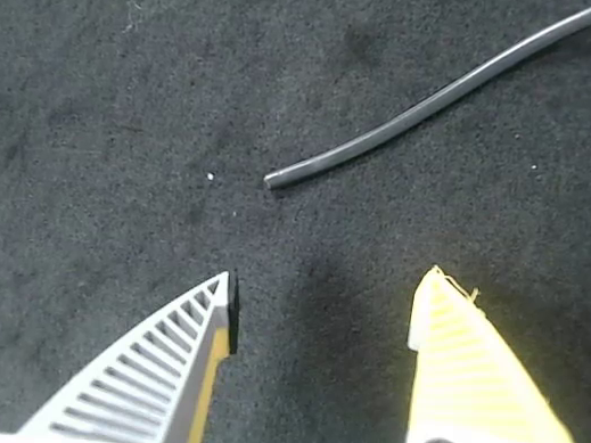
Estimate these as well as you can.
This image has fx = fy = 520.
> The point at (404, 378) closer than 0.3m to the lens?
yes
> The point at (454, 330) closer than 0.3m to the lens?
yes
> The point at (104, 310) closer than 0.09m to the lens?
no
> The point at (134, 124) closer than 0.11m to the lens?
no
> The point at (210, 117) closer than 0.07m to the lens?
no
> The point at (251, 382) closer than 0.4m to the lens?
yes
